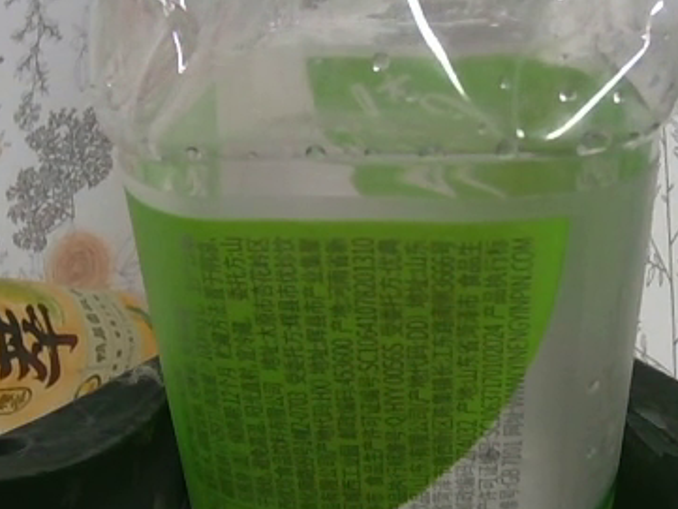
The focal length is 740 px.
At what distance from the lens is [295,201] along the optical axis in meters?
0.061

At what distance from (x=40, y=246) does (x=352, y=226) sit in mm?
393

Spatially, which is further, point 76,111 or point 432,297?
point 76,111

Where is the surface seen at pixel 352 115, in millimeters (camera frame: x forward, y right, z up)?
(59, 1, 11)

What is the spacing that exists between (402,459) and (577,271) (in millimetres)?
25

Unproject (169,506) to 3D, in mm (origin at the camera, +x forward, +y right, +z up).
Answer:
(89, -20, -29)

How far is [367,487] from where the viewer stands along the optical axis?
0.073m

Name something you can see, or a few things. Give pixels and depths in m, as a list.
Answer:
- green-label bottle (404,237): 0.060 m

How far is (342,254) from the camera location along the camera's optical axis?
2.44 inches

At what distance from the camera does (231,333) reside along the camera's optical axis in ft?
0.226

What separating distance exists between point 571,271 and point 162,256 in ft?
0.121

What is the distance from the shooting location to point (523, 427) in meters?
0.068

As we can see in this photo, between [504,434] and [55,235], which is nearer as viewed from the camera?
[504,434]

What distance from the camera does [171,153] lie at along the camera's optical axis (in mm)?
64

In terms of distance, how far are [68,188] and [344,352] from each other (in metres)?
0.382

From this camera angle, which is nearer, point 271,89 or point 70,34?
point 271,89

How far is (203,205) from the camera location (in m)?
0.063

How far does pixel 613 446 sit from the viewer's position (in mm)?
78
